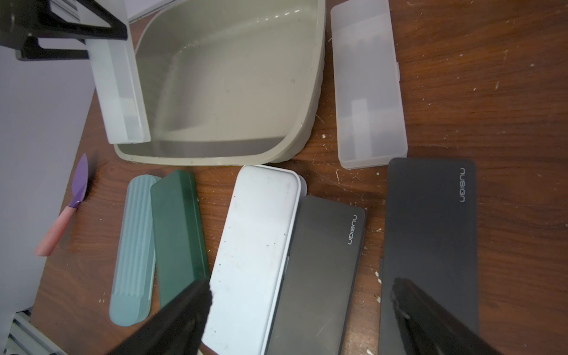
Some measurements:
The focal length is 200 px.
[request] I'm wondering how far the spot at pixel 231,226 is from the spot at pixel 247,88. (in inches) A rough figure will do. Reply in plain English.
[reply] The segment joining the spot at pixel 247,88 and the spot at pixel 231,226 has a length of 8 inches.
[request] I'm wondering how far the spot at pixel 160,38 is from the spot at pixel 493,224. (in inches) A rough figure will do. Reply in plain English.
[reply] The segment joining the spot at pixel 493,224 and the spot at pixel 160,38 has a length of 21 inches.
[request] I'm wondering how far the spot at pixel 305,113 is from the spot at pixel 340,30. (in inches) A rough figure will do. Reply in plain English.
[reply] The segment joining the spot at pixel 340,30 and the spot at pixel 305,113 has a length of 5 inches.
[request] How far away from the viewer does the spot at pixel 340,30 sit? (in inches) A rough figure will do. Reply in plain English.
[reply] The spot at pixel 340,30 sits 10 inches from the camera.
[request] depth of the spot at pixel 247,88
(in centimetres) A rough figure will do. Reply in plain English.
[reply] Along the camera's viewing axis, the spot at pixel 247,88 is 32 centimetres out.
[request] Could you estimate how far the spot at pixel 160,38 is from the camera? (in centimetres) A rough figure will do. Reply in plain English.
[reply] The spot at pixel 160,38 lies at roughly 37 centimetres from the camera.
